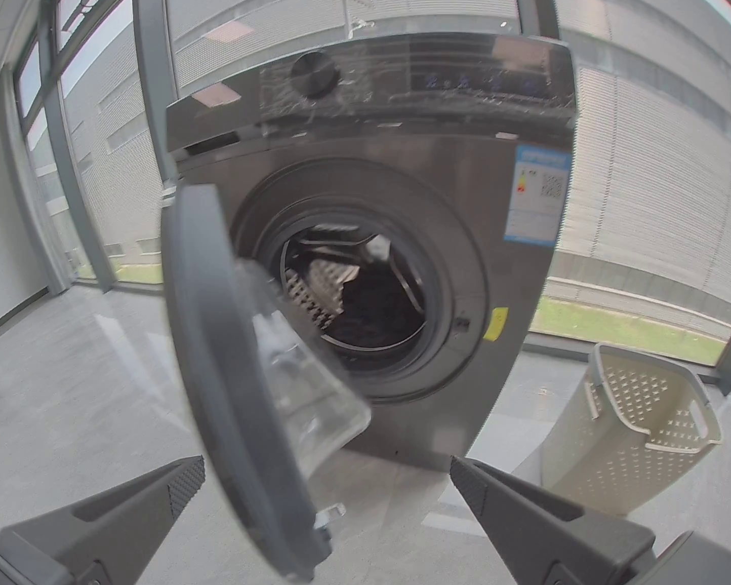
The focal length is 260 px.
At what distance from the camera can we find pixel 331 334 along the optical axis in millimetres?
581

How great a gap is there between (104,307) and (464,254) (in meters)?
2.411

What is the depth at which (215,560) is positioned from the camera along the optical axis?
0.345 metres

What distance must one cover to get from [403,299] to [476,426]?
312 millimetres

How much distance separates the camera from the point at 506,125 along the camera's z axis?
251 mm

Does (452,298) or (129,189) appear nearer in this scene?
(452,298)

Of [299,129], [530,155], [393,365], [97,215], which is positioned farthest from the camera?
[97,215]

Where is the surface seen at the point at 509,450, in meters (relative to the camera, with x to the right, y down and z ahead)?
(0.433, 0.435, 0.642)

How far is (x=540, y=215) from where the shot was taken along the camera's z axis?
28.7 centimetres

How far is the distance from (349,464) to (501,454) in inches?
17.21

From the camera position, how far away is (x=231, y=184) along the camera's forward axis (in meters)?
0.368

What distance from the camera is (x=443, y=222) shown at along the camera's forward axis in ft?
1.073

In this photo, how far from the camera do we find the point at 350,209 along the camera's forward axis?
0.352m

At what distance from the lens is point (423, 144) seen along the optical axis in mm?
285

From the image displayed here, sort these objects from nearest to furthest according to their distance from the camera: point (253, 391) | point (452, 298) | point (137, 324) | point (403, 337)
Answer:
point (253, 391) < point (452, 298) < point (403, 337) < point (137, 324)

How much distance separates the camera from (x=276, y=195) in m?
0.364

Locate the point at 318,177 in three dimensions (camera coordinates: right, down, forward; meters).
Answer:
(-0.059, -0.155, 0.338)

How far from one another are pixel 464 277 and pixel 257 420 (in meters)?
0.318

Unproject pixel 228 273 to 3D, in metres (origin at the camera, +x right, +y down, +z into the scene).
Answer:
(-0.071, -0.011, 0.125)

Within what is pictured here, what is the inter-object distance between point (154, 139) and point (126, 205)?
80.1cm

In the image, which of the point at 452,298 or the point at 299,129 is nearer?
the point at 299,129

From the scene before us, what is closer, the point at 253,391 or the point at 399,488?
the point at 253,391

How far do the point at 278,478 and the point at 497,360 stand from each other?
38.1cm
